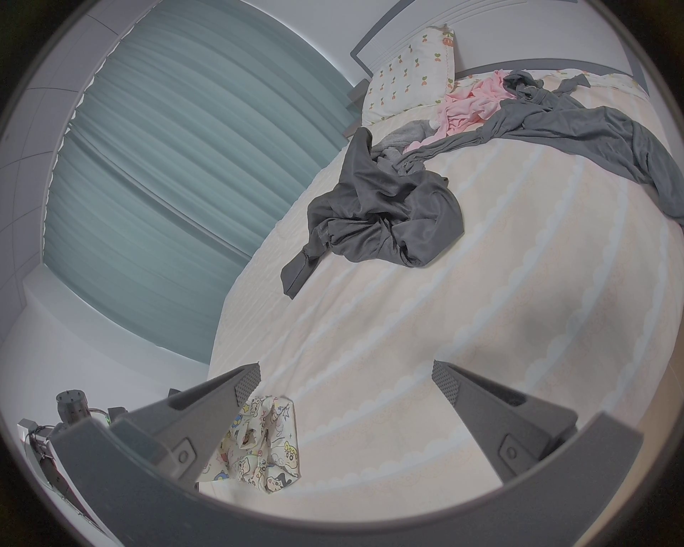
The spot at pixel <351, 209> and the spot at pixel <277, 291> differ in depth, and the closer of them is the spot at pixel <351, 209>.
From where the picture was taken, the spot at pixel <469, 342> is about 0.159m away.
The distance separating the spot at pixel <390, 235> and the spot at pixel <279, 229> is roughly 0.946m.
